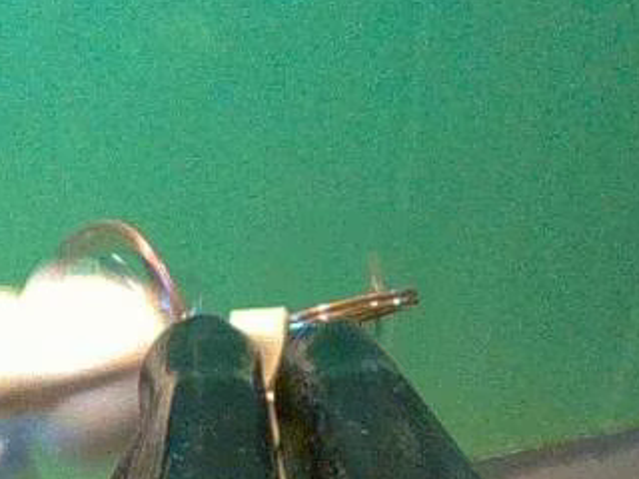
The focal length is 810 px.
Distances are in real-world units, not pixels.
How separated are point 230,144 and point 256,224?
0.101 feet

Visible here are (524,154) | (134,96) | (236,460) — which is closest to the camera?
(236,460)

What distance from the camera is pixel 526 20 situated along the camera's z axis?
27.5cm

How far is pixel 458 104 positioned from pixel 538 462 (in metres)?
0.194

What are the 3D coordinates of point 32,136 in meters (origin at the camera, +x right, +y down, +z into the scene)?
(-0.085, -0.031, 0.233)

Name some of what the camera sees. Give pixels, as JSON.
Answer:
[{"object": "white fob", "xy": [16, 368]}]

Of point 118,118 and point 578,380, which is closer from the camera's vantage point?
point 118,118

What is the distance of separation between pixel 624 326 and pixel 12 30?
27.1cm

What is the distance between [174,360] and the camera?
0.272 ft

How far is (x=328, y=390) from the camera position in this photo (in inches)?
3.08

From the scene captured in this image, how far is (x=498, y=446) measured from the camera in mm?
371

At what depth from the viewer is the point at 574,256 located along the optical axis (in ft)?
1.082

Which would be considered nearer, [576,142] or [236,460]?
[236,460]

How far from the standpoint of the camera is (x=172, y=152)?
25.2 cm

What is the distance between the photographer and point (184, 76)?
24.3 centimetres

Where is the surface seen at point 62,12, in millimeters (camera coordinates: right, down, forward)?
(-72, -63, 222)

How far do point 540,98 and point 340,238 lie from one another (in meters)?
0.082

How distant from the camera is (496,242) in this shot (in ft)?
1.028
